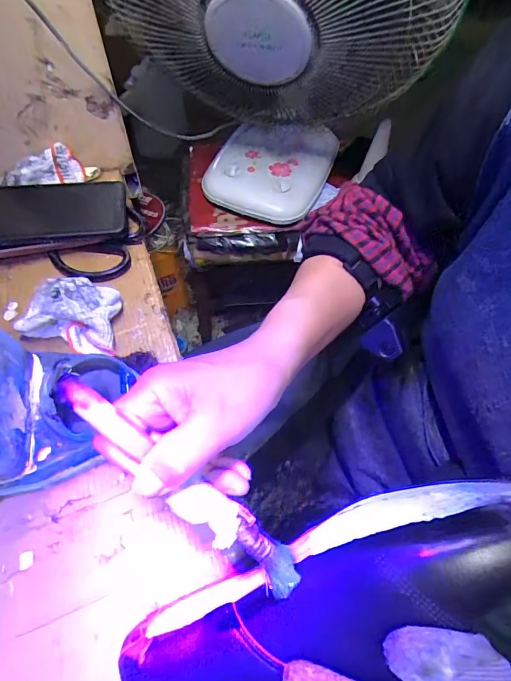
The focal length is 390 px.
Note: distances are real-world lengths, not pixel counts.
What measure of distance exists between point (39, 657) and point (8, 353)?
7.98 inches

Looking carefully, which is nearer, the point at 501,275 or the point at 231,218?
the point at 501,275

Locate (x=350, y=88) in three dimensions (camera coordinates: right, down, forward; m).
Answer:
(0.121, -0.324, 0.491)

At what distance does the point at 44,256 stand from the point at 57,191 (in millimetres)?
77

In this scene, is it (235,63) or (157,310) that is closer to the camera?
(157,310)

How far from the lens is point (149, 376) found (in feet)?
0.687

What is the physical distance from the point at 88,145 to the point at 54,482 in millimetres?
375

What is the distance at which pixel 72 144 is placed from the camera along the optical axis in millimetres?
443

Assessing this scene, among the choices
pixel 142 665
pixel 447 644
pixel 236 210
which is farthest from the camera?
pixel 236 210

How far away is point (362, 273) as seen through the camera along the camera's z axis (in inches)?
11.99

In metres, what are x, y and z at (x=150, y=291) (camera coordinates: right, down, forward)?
(-0.109, -0.051, 0.400)

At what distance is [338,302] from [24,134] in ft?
1.288

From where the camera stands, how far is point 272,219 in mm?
681

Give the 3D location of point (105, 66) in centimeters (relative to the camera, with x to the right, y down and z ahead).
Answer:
(-15.4, -28.1, 38.8)

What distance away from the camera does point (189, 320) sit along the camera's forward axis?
1.152 meters

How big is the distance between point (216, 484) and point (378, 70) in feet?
1.674

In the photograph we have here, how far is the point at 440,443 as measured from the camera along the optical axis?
13.76 inches

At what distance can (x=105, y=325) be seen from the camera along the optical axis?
0.352 meters

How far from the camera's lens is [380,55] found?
441mm

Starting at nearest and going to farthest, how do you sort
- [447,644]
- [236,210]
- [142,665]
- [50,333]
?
[447,644] < [142,665] < [50,333] < [236,210]

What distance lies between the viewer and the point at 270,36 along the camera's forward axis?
0.420 m

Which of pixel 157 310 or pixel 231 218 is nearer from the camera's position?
pixel 157 310

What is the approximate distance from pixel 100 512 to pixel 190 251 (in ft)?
1.650
